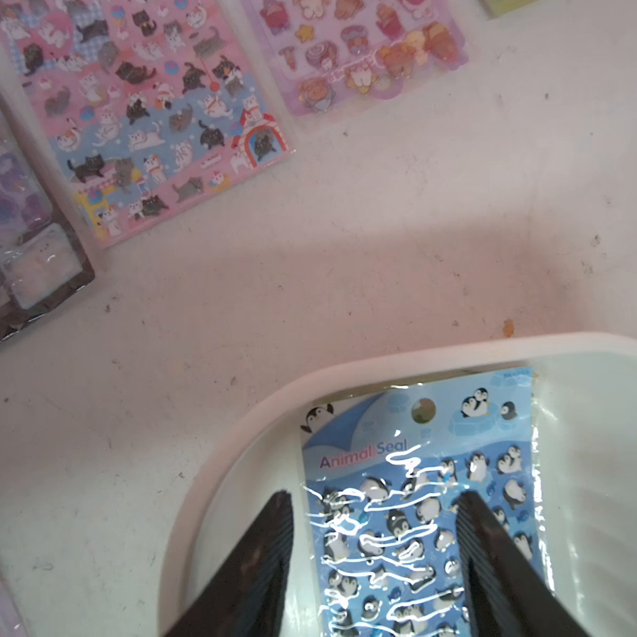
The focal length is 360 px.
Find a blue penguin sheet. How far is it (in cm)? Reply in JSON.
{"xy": [408, 445], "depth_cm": 13.6}
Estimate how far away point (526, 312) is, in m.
0.173
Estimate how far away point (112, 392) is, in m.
0.155
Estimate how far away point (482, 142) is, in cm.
17.8
